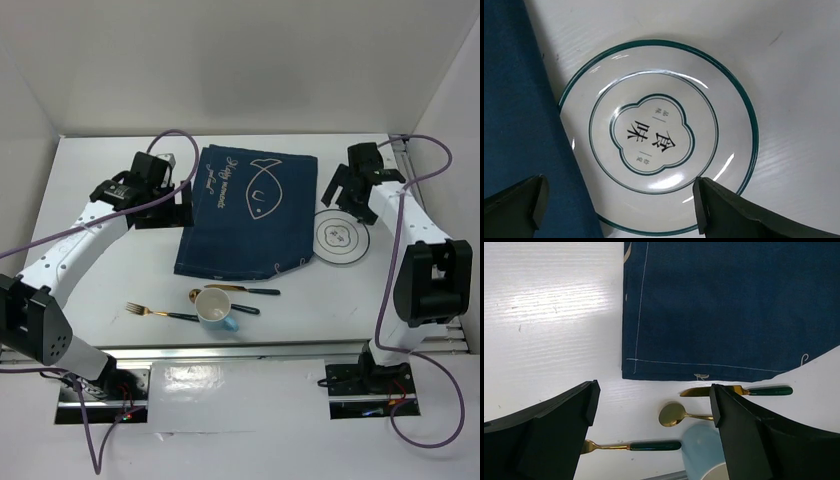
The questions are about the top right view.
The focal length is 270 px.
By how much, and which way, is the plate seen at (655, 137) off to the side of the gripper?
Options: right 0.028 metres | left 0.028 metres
right 0.028 metres
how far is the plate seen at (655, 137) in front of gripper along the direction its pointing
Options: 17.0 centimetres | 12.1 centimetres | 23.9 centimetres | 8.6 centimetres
8.6 centimetres
